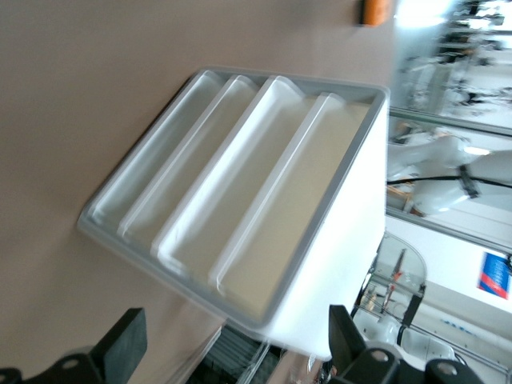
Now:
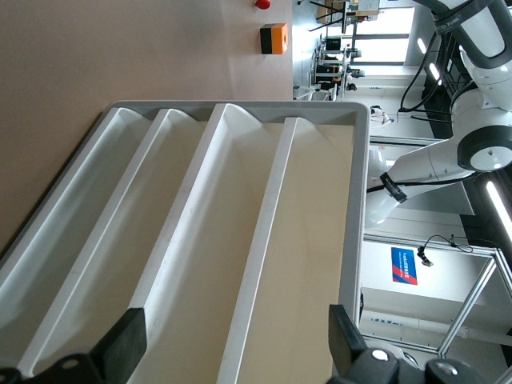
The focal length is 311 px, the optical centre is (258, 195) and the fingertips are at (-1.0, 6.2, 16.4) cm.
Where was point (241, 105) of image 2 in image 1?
[290, 78]
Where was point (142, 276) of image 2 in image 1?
[183, 196]
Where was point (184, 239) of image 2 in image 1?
[222, 178]
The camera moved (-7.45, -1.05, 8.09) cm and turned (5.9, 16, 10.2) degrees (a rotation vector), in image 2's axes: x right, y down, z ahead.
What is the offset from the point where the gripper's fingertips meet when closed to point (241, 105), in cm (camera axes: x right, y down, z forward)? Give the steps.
Match in image 1: (290, 78)
Lens distortion: small
Without the rotation = (290, 78) rotated by (-5.9, -16, -10.2) degrees = (185, 115)
Disparity in x = 185 - 241 = -56 px
Pixels from centre = 185 - 258 = -73 px
Depth = (focal length * move right - pixels from centre * move ahead) / disparity = (311 * (-7.45) - (-73) * 8.09) / (-56) = (-2316.95 - (-590.57)) / (-56) = -1726.38 / (-56) = 30.8 cm
Right of the camera = (x - centre x) * depth / focal length = (241 - 258) * 30.8 / 311 = -1.7 cm
Down from the camera = (y - centre y) * depth / focal length = (105 - 195) * 30.8 / 311 = -8.9 cm
Offset = (right, down, depth) - fingertips = (-1.7, -8.9, 30.8) - (-1.0, 6.2, 16.4) = (-0.7, -15.1, 14.4) cm
Between the fingers? no
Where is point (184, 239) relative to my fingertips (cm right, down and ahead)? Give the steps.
Match in image 1: (222, 178)
Lens distortion: small
Without the rotation = (222, 178) rotated by (-5.9, -16, -10.2) degrees = (129, 225)
Disparity in x = 129 - 184 = -55 px
Pixels from centre = 129 - 258 = -129 px
Depth = (focal length * move right - pixels from centre * move ahead) / disparity = (311 * (-7.45) - (-129) * 8.09) / (-55) = (-2316.95 - (-1043.61)) / (-55) = -1273.34 / (-55) = 23.2 cm
Right of the camera = (x - centre x) * depth / focal length = (184 - 258) * 23.2 / 311 = -5.5 cm
Down from the camera = (y - centre y) * depth / focal length = (239 - 195) * 23.2 / 311 = 3.3 cm
Offset = (right, down, depth) - fingertips = (-5.5, 3.3, 23.2) - (-1.0, 6.2, 16.4) = (-4.5, -2.9, 6.8) cm
Between the fingers? no
